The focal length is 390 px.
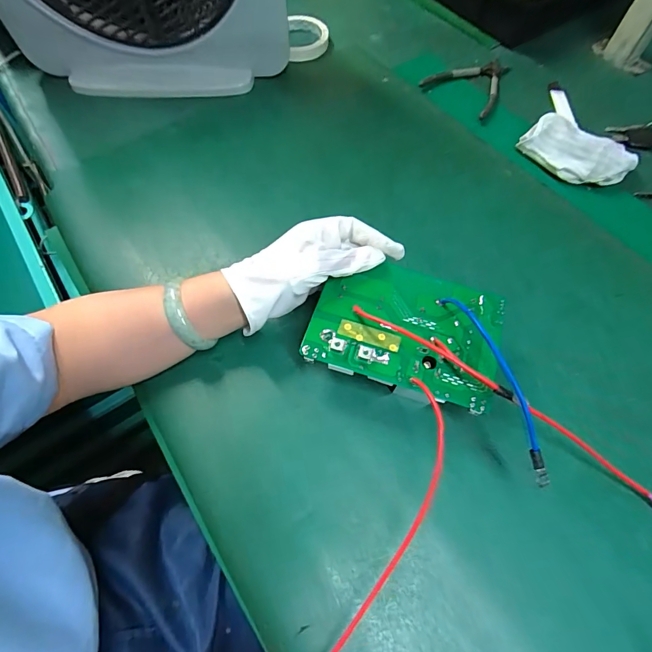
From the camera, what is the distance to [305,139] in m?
0.53

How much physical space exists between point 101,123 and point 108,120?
0.039ft

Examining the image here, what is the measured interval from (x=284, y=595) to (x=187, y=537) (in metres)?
0.16

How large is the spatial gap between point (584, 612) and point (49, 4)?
828 mm

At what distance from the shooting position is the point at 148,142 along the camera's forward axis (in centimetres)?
51.1

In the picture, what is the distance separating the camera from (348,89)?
1.864 feet

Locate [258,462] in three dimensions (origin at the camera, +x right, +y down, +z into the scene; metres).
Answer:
(-0.059, 0.120, 0.341)

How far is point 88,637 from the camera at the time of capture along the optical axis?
261 millimetres

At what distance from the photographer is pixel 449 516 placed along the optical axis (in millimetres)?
318

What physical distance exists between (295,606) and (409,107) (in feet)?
1.94

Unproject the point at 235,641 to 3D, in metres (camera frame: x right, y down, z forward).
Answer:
(-0.083, 0.288, 0.355)

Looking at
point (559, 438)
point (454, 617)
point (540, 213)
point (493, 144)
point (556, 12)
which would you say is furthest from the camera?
point (556, 12)

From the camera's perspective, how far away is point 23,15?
0.49m

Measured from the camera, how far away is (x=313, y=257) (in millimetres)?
328

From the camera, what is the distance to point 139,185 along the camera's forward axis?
495 mm

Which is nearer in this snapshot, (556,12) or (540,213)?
(540,213)

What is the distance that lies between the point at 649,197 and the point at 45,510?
2.228 feet

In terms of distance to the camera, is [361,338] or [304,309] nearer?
[361,338]

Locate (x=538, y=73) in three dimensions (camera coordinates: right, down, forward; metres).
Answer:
(0.321, -0.381, 0.589)

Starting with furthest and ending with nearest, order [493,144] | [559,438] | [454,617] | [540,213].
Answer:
[493,144] → [540,213] → [559,438] → [454,617]

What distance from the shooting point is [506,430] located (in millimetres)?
351

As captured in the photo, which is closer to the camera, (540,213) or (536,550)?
(536,550)

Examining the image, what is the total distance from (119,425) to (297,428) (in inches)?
24.18
